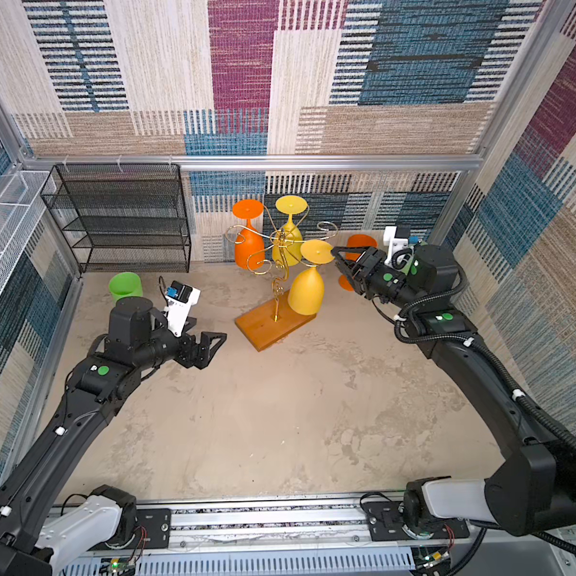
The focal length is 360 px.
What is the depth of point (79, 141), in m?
0.930
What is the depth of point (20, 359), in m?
0.941
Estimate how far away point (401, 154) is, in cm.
98.9
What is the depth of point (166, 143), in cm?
94.7
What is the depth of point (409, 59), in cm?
80.8
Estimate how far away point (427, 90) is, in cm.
86.6
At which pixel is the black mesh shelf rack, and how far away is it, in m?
(116, 218), 1.130 m
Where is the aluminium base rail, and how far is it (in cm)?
(314, 538), 73.9 cm
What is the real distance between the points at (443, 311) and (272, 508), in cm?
53.8
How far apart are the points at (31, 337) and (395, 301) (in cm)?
92.4
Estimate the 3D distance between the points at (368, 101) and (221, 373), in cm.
77.6
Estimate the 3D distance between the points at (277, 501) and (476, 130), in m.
1.040
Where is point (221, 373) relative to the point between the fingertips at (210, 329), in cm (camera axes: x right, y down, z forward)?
1.3, 14.0, 24.2
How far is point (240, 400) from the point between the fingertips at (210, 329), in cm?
28.9
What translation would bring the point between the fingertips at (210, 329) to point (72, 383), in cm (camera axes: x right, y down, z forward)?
-17.4, 5.7, -23.1
